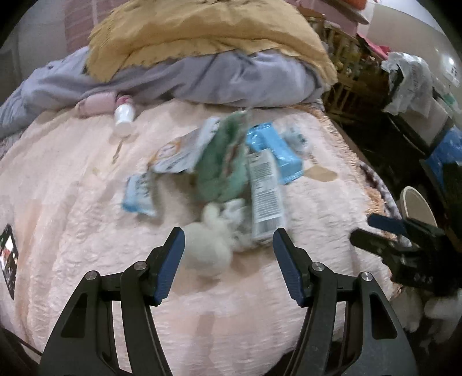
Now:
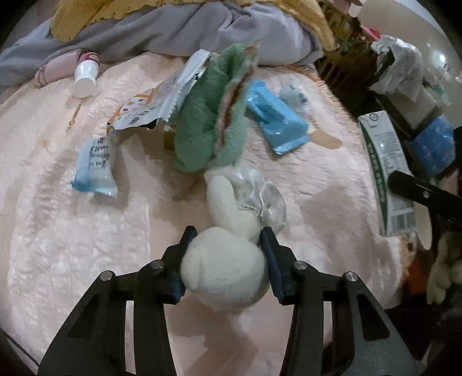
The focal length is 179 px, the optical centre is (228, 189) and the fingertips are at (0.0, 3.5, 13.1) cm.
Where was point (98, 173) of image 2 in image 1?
[143, 200]
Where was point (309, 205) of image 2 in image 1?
[296, 229]
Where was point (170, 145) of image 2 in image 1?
[193, 183]
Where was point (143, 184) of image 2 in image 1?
[174, 209]
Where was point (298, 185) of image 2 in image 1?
[290, 213]
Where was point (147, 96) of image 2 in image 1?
[177, 143]
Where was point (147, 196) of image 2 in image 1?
[177, 217]
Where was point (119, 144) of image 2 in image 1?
[156, 178]
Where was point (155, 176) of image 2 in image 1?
[183, 204]
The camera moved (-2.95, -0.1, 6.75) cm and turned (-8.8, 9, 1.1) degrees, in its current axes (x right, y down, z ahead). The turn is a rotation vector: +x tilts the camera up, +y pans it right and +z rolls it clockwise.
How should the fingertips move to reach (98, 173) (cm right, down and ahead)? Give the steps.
Same point in image 1: (143, 200)
Lens distortion: too large to triangulate
Depth ≈ 12.2 cm
Right of the camera ≈ -11.0 cm
Down from the camera ≈ -1.3 cm
Offset = (right, down, depth) - fingertips = (-11.0, -1.3, 12.2) - (0.0, 3.5, 13.1) = (-11.0, -4.8, -0.9) cm
Between the fingers? no
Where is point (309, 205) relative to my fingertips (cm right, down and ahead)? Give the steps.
Same point in image 1: (296, 229)
Lens distortion: small
Corrected for the turn = (296, 229) rotated by (8.8, -9, -1.1) degrees = (265, 199)
Shift in x = 265 - 309 = -44 px
Pixels from centre = 265 - 228 = 37 px
Depth = (focal length · move right - pixels from centre · move ahead) / shift = (179 · (-2.95) - 37 · 6.75) / (-44) = (-528.05 - 249.75) / (-44) = -777.8 / (-44) = 17.7 cm
Right of the camera ≈ 8.7 cm
Down from the camera ≈ 1.7 cm
Offset = (right, down, depth) - fingertips = (8.7, 1.7, 17.7) - (0.0, 3.5, 13.1) = (8.7, -1.8, 4.6) cm
Between the fingers? no
